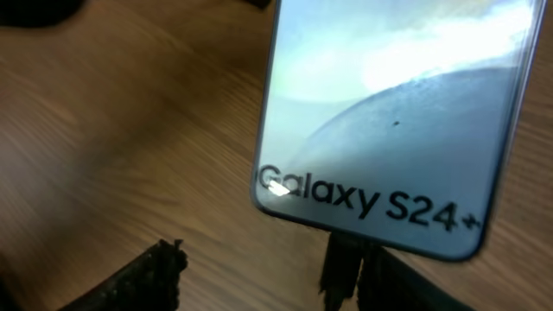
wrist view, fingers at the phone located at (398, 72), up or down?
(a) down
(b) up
b
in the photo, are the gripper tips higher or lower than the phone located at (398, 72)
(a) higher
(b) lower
b
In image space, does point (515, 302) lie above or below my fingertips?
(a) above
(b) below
b
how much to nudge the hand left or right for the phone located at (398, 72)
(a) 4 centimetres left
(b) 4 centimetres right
b
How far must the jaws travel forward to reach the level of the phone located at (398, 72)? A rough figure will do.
1 centimetre
